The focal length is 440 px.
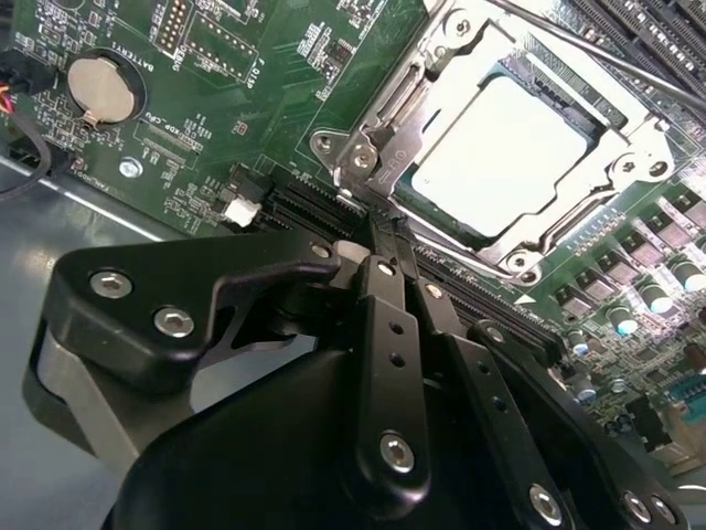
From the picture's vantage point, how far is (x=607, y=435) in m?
0.09

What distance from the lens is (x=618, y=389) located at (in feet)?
0.67

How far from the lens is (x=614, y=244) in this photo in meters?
0.16

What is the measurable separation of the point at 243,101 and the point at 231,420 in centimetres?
10.6

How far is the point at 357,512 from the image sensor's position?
0.06 meters

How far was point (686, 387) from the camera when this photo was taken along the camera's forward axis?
7.83 inches

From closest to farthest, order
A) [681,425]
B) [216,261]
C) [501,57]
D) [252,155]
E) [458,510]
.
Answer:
[458,510] → [216,261] → [501,57] → [252,155] → [681,425]

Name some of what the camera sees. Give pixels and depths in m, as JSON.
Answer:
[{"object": "cpu cover", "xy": [383, 125], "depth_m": 0.134}, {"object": "coin battery", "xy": [98, 89], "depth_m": 0.132}, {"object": "thin metal lever rod", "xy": [595, 50], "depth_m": 0.122}]

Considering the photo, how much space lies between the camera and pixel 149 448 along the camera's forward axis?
56 mm

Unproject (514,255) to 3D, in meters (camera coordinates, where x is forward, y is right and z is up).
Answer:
(0.158, 0.059, 0.003)

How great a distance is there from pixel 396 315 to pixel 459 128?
0.07m

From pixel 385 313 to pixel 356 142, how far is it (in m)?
0.07

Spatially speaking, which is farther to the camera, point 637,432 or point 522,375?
point 637,432

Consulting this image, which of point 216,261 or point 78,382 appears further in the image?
point 216,261

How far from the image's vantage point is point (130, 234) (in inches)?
6.27

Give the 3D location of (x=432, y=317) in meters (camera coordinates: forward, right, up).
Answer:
(0.111, 0.021, -0.014)

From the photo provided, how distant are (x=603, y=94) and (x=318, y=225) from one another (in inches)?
3.91

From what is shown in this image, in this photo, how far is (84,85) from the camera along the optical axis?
5.18 inches
